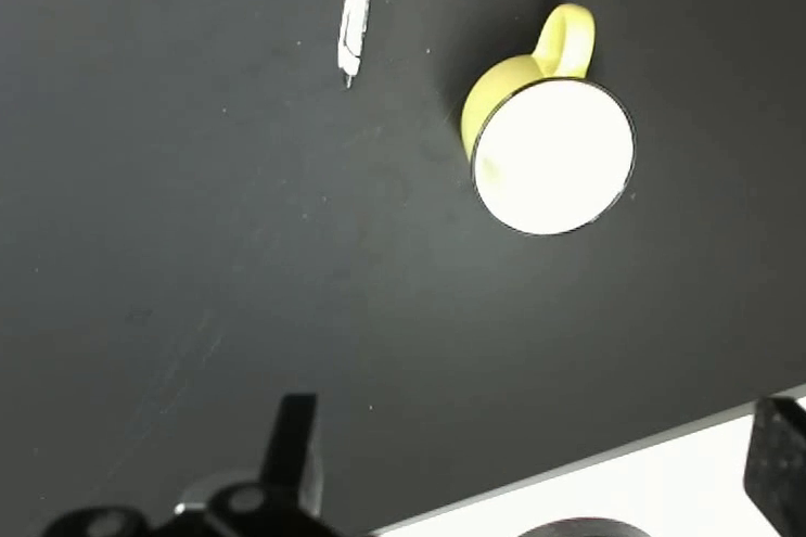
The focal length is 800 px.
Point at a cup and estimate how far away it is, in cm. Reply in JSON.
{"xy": [546, 124], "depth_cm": 44.4}
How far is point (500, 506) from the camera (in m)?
0.721
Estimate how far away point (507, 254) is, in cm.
58.7
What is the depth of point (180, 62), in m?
0.503
